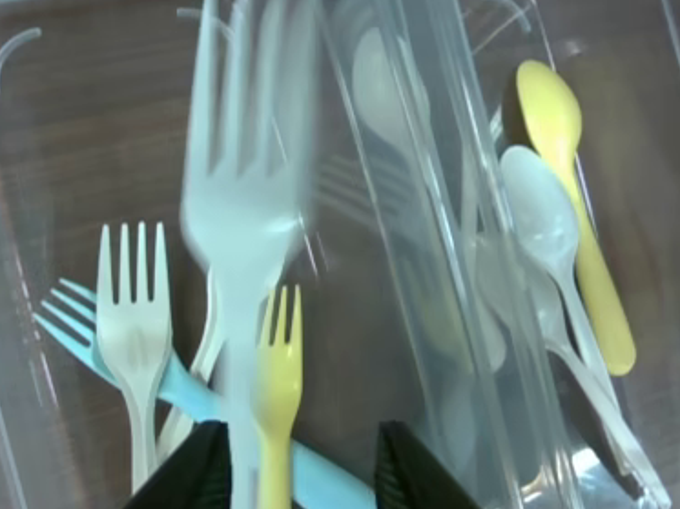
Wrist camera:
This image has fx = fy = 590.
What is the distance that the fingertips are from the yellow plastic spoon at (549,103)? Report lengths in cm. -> Around 24.7 centimeters.
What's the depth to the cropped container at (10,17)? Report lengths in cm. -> Around 23.0 centimeters.
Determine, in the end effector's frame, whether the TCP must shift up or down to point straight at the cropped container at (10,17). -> Up.
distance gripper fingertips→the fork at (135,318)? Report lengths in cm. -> Around 14.6 centimeters.
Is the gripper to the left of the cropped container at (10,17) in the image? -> No.
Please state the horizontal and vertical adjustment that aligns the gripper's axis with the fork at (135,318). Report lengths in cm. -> 6.6 centimeters left / 5.4 centimeters down.
